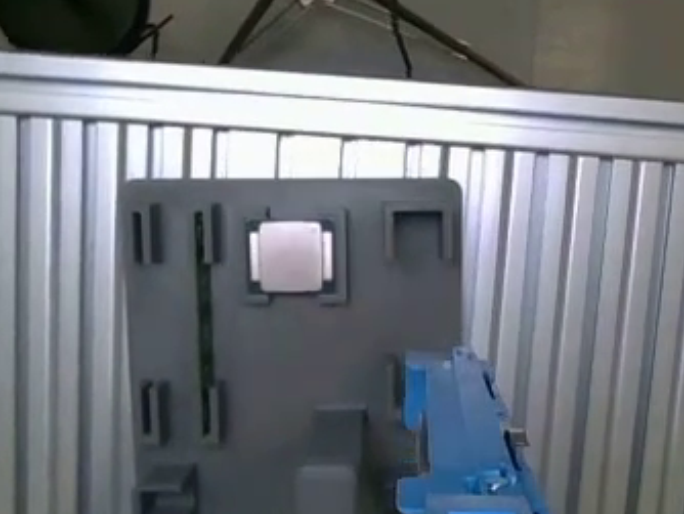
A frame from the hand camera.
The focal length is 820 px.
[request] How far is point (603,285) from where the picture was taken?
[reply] It's 511 millimeters away.
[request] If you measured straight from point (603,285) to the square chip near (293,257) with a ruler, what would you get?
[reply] 198 millimeters
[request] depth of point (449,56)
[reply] Approximately 1261 millimeters.
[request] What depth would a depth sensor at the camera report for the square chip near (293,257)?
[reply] The depth is 496 millimeters.
